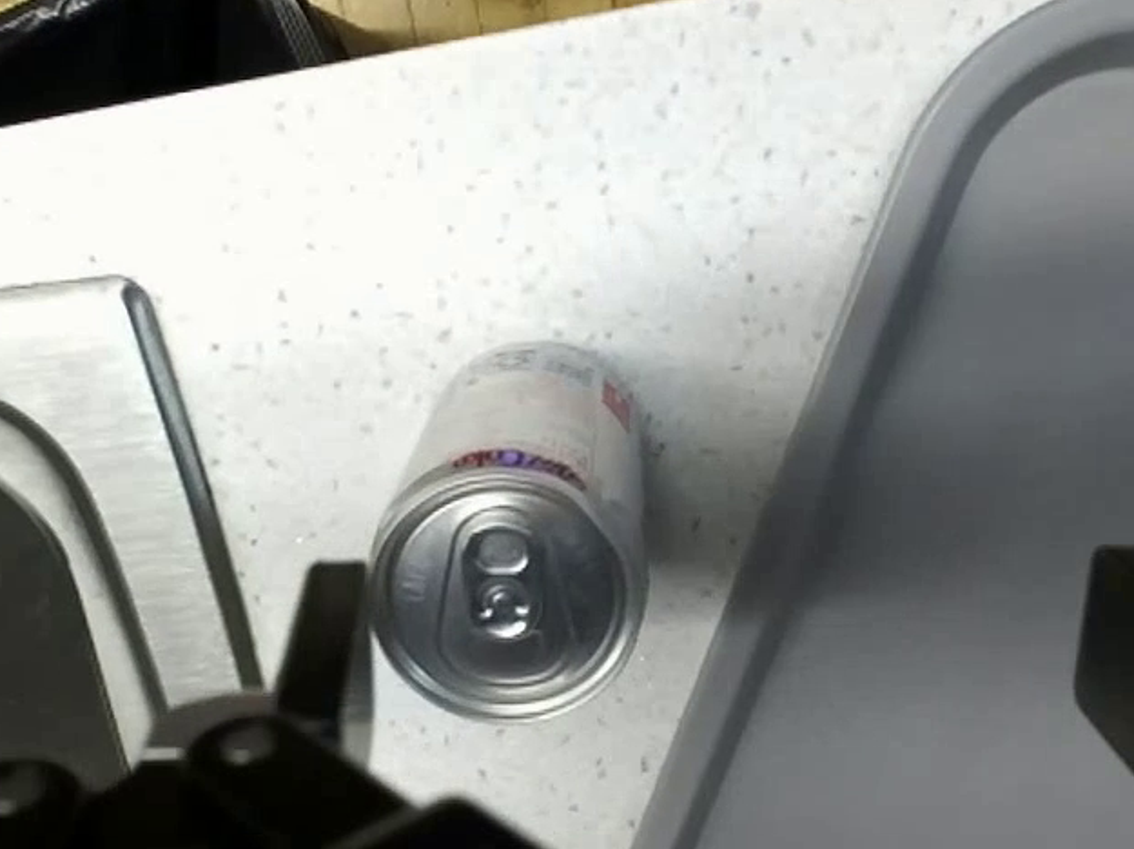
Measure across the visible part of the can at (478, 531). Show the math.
True size ≈ 5.2 cm
Endpoints: (378, 531), (641, 531)
Size in the image = 641 - 378 = 263 px
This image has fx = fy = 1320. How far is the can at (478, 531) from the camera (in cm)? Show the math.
Distance = focal length × true size / size in the image = 1320 × 5.2 / 263 = 26.1 cm
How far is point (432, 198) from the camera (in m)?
0.343
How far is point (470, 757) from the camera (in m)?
0.390
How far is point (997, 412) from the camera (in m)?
0.342
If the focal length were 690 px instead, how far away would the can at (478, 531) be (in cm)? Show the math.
Distance = focal length × true size / size in the image = 690 × 5.2 / 263 = 13.6 cm
